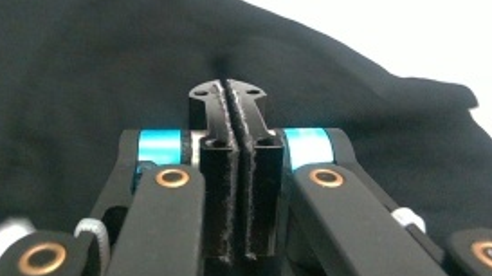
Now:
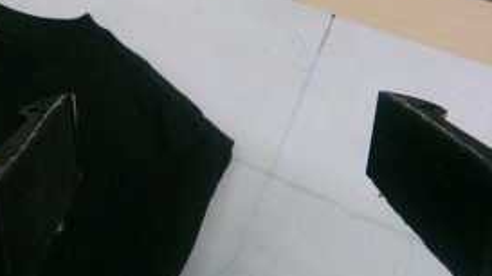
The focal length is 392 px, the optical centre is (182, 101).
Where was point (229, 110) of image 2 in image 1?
out of view
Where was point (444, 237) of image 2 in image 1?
on the gripper
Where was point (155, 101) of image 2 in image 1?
out of view
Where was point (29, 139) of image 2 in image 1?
on the gripper
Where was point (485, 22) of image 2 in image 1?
out of view
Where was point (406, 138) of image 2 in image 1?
on the gripper
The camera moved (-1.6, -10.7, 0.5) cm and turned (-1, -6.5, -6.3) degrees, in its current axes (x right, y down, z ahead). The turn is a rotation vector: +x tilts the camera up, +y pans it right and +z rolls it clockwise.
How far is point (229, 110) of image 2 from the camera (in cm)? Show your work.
Same point in image 1: out of view, so can't triangulate
Depth by eye ≈ 22.5 cm
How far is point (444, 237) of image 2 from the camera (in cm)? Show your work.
Same point in image 1: it moves with the camera, so can't triangulate
Depth by eye ≈ 7.7 cm
